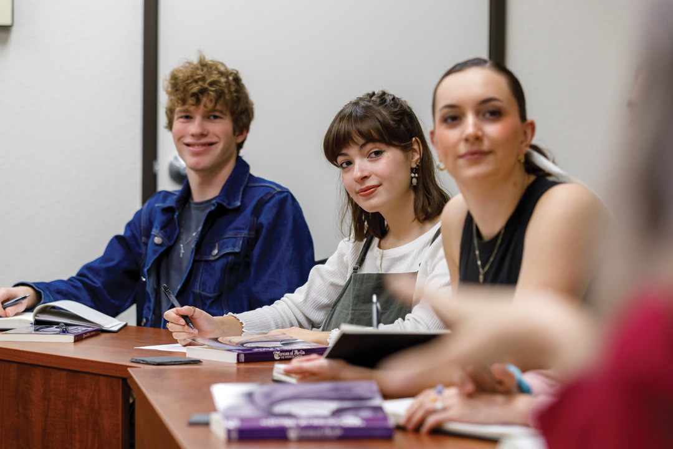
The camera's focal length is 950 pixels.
By my estimate, the woman with dark bangs at <372, 238> is 2.0 m from the camera.
Measured from the camera, the purple book at <300, 411> is 1.1 m away.
Along the camera's viewing axis, the ballpoint pen in hand at <177, 305> is 1.8 m out.
The open notebook at <457, 427> lies at a distance from the gold chain necklace at <492, 254> of about 0.4 m.
Weighing the blue denim jacket against the gold chain necklace for camera distance, the nearer is the gold chain necklace.
The straight-line distance between the ballpoint pen in hand at <177, 305> and the woman with dark bangs at <372, 238> is 0.5 m.
